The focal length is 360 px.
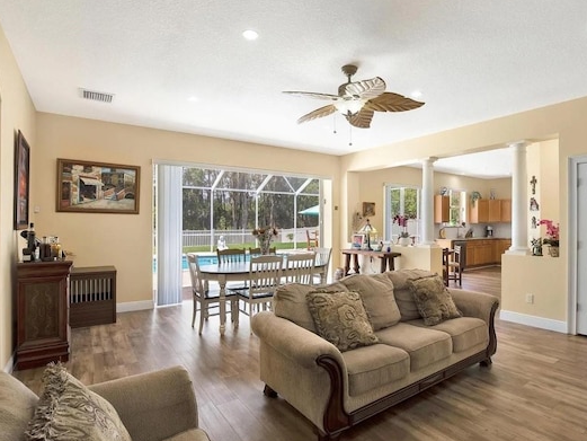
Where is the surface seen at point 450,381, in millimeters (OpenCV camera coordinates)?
(1358, 1393, 2981)

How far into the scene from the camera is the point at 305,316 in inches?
105

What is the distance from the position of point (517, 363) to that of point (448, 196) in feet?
24.5

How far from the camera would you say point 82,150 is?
210 inches

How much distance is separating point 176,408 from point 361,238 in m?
5.88

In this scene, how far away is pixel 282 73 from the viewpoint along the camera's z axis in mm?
3628

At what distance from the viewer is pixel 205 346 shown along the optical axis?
3953mm

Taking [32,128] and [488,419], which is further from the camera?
[32,128]

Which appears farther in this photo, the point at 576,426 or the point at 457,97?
the point at 457,97

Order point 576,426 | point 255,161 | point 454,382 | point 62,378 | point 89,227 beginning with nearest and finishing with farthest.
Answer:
point 62,378, point 576,426, point 454,382, point 89,227, point 255,161

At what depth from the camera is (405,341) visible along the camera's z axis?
8.69 ft

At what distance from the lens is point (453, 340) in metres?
2.88

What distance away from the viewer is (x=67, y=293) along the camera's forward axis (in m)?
3.82

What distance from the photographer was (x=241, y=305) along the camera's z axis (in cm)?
590

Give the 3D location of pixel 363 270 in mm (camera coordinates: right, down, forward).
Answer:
(1477, 1039, 7380)

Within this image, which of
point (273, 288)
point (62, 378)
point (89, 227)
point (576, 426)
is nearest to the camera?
point (62, 378)

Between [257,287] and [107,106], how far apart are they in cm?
303

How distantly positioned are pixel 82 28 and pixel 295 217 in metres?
6.99

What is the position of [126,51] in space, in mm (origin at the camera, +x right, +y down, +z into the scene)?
(-1443, -1475, 3266)

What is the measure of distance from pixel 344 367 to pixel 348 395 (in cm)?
21

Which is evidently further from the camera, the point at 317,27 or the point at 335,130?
the point at 335,130

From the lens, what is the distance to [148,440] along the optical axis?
62.6 inches

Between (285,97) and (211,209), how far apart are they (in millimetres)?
5384
